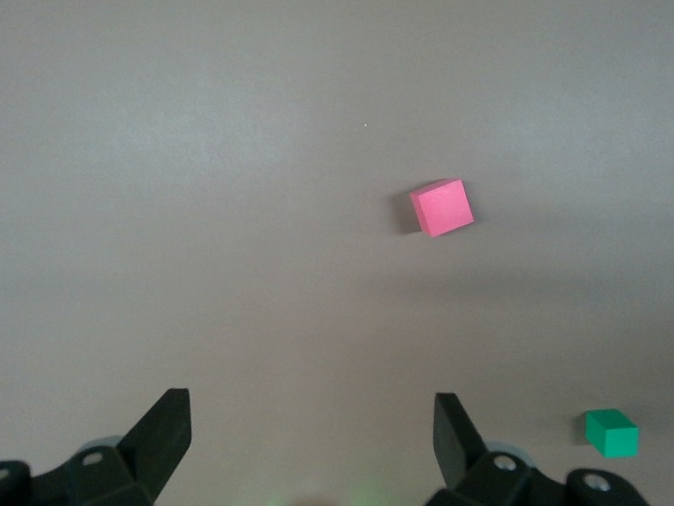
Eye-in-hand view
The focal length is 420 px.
red cube in frame	yep
